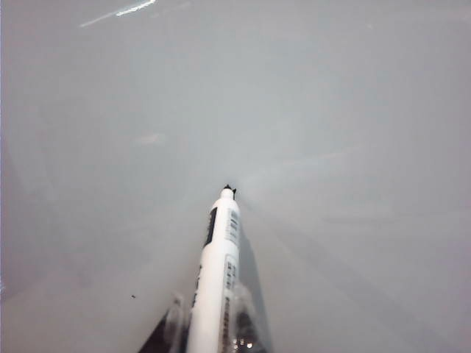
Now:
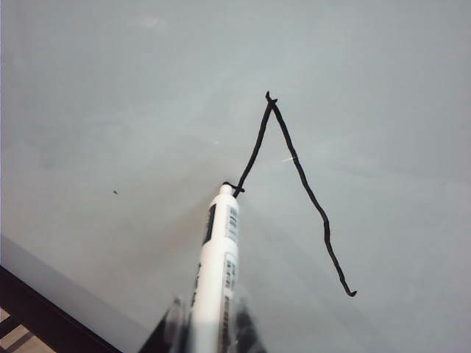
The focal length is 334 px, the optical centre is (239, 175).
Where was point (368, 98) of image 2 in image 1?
[306, 170]
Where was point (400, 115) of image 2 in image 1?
[334, 178]
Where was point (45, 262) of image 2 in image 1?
out of view
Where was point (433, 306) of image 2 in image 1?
[428, 338]
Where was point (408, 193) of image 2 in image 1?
[365, 239]
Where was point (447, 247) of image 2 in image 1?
[415, 279]
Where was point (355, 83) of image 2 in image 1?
[293, 162]
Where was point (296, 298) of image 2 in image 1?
out of view
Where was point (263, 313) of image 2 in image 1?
out of view
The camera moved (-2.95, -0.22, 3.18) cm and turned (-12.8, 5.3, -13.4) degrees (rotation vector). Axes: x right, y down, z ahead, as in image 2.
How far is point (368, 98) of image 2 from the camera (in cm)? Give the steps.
Match in image 1: (306, 170)
Lens distortion: small
With the camera's turn undone = (306, 170) rotated by (12.8, -5.3, 13.4) degrees = (284, 108)
Shift in x = 284 - 368 = -84 px
Pixels from centre = 284 - 239 = 45 px
Depth = (focal length * move right - pixels from centre * move ahead) / shift = (334 * (-2.95) - 45 * 3.18) / (-84) = (-985.3 - 143.1) / (-84) = -1128.4 / (-84) = 13.4 cm
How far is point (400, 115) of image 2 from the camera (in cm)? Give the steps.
Match in image 1: (334, 178)
Lens distortion: small
With the camera's turn undone = (334, 178) rotated by (12.8, -5.3, 13.4) degrees = (308, 122)
Shift in x = 308 - 400 = -92 px
Pixels from centre = 308 - 239 = 69 px
Depth = (focal length * move right - pixels from centre * move ahead) / shift = (334 * (-2.95) - 69 * 3.18) / (-92) = (-985.3 - 219.42) / (-92) = -1204.72 / (-92) = 13.1 cm
